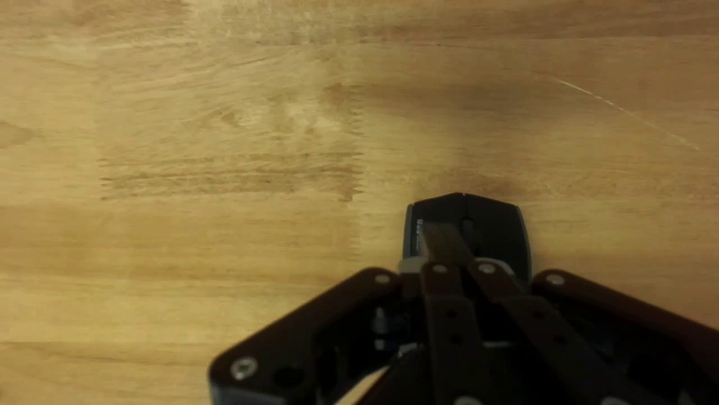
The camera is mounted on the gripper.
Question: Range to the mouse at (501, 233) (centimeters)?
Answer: 18.7 centimeters.

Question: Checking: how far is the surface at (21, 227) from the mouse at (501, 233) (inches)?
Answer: 9.7 inches.

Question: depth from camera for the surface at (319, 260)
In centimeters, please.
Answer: 21.6 centimeters.

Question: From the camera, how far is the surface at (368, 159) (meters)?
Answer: 0.206 meters.

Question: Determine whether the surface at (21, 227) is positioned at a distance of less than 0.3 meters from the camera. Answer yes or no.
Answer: Yes.

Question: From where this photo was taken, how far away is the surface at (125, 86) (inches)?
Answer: 8.1 inches.

